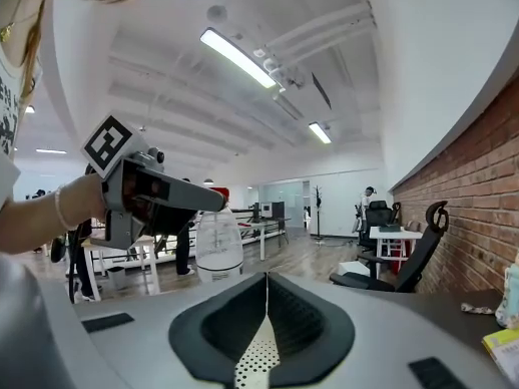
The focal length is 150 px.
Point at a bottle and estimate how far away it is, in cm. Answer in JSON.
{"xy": [219, 247], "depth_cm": 18.2}
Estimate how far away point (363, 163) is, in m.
4.070
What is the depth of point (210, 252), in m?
0.179
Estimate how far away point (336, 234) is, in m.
4.459
